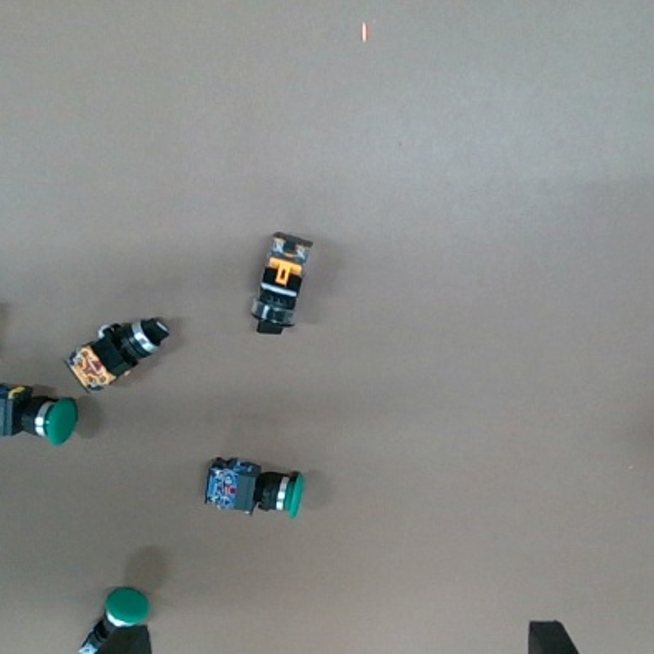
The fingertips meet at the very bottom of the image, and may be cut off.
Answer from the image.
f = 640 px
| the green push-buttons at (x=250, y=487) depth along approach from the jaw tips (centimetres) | 36.4 |
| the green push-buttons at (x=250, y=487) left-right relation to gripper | left |
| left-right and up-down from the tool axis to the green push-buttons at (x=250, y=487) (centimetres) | 9.5 to the left, then 5.5 down |
